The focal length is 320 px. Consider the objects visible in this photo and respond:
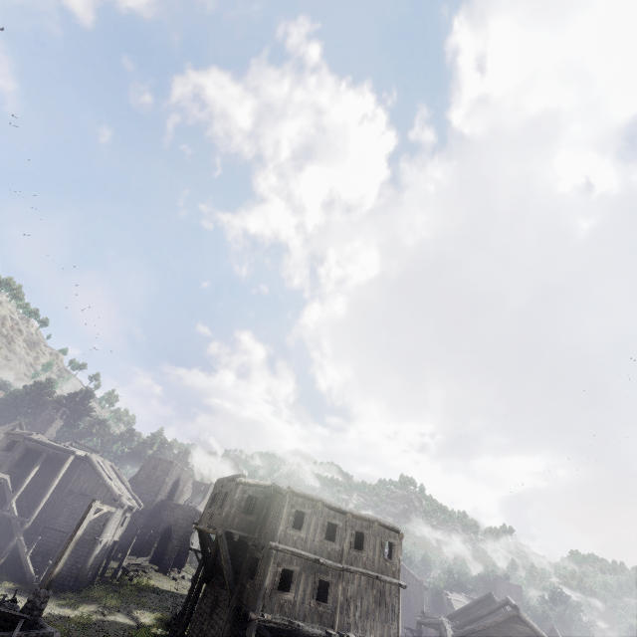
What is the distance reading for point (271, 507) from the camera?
63.0 feet

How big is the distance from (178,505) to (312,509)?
31036 millimetres

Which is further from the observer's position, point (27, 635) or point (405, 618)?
point (405, 618)

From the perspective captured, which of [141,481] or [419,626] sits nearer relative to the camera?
[419,626]

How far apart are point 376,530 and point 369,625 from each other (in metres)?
4.56

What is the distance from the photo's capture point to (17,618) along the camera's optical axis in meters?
12.8

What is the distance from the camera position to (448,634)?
23.4 metres

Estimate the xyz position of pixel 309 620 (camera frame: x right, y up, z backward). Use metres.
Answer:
(-0.49, -15.50, -16.34)

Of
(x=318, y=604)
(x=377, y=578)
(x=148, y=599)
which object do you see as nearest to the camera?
(x=318, y=604)

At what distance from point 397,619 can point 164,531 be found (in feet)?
118

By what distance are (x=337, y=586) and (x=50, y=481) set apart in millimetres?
28369

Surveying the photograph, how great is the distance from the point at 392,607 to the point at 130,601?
842 inches

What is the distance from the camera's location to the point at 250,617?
15008mm

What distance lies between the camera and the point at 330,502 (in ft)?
65.2

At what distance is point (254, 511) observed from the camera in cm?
1931

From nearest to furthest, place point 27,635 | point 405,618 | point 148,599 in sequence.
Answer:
point 27,635 → point 148,599 → point 405,618

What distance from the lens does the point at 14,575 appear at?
2534cm

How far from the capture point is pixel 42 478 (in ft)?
96.5

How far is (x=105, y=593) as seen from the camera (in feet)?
83.2

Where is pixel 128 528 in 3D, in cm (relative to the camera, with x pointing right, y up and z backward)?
(-2337, -2582, -3925)

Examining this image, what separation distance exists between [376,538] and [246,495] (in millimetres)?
8811

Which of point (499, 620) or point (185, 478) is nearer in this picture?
point (499, 620)

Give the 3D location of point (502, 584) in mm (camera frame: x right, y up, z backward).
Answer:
(34954, -50679, -60625)
